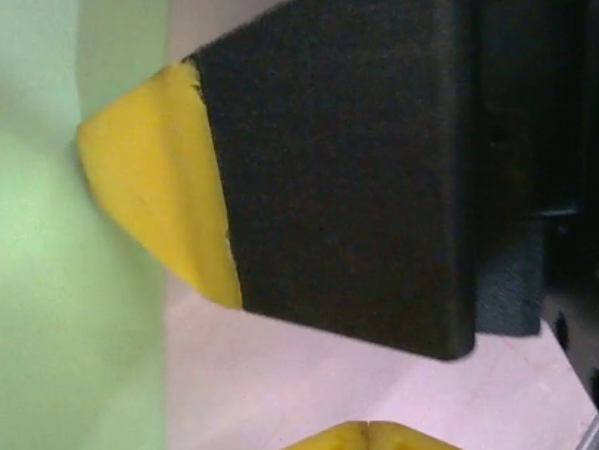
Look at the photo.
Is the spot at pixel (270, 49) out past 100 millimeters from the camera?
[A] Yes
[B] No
B
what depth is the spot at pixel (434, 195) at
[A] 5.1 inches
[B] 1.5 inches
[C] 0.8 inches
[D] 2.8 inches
D
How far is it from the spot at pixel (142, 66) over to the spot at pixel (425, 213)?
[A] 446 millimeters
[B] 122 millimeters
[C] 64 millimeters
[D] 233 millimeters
C
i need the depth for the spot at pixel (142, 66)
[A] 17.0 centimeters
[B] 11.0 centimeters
B
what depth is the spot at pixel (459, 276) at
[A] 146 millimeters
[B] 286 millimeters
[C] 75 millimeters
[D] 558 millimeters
C
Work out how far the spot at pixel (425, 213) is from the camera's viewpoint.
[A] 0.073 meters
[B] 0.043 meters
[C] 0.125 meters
A
